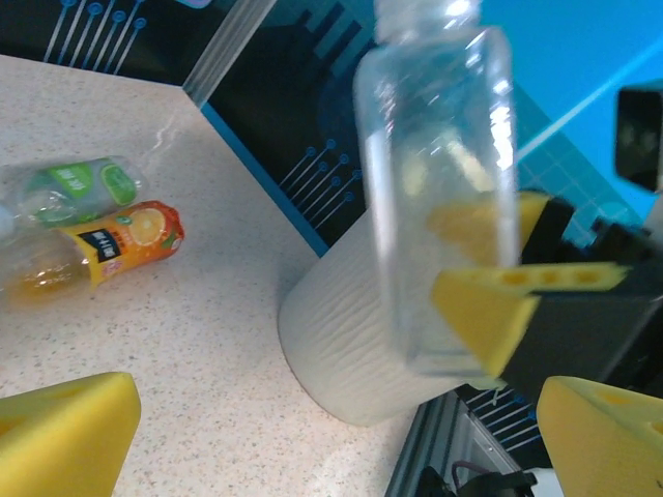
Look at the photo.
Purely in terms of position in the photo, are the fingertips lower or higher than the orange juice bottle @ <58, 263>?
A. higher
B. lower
B. lower
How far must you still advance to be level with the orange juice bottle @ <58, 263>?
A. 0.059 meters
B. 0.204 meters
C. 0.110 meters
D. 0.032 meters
B. 0.204 meters
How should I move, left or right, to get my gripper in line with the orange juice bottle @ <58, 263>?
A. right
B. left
B. left
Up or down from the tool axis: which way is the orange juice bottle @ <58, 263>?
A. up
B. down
B. down
